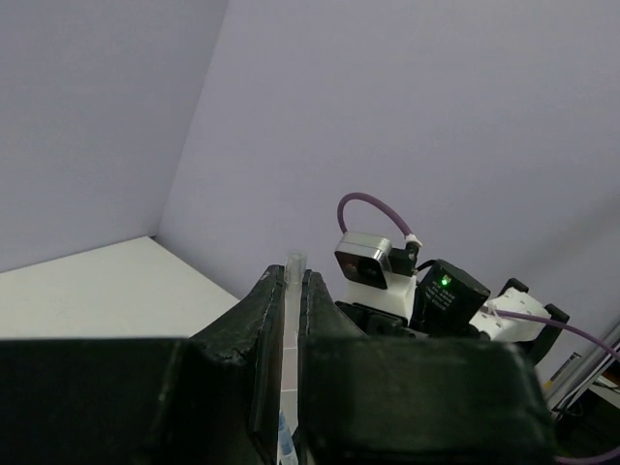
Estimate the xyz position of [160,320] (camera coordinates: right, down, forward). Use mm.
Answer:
(-304, 171, 769)

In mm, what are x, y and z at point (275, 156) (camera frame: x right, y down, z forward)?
(-80, -184, 880)

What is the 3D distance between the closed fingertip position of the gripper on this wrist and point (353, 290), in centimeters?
17.5

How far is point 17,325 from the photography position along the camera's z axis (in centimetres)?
61.8

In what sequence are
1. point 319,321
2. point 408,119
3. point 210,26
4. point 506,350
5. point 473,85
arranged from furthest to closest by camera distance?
1. point 210,26
2. point 408,119
3. point 473,85
4. point 319,321
5. point 506,350

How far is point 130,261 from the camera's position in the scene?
89.4 cm

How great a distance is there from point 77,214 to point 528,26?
3.038ft

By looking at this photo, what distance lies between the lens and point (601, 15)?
0.60 metres

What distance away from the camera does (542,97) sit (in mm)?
657

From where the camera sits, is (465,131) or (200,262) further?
(200,262)

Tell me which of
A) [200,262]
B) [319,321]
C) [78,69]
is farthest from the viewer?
[200,262]

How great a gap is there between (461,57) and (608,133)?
0.914 ft

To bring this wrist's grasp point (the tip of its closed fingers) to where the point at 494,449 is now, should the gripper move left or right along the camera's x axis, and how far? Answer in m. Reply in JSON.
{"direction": "right", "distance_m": 0.020}

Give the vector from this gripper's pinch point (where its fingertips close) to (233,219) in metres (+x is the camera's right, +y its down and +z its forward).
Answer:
(-0.185, -0.058, 0.807)

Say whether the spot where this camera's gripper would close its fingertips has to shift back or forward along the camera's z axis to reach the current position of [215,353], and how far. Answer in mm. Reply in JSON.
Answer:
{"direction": "back", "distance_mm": 80}

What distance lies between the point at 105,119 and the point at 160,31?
0.20 meters

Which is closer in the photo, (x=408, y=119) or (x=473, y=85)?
(x=473, y=85)

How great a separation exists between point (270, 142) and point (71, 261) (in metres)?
0.50

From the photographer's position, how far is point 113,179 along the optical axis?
0.83 meters

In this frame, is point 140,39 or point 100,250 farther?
point 100,250

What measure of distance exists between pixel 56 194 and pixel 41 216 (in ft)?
0.17

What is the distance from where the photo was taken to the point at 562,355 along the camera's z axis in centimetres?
74.5

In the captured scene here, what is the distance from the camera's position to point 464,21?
68.0 centimetres

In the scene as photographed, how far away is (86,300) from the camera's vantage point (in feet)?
2.39

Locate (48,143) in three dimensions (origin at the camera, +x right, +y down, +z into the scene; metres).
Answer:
(-0.455, -0.161, 0.656)

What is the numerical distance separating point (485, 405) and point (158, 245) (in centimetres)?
106.0

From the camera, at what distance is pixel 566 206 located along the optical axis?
677 millimetres
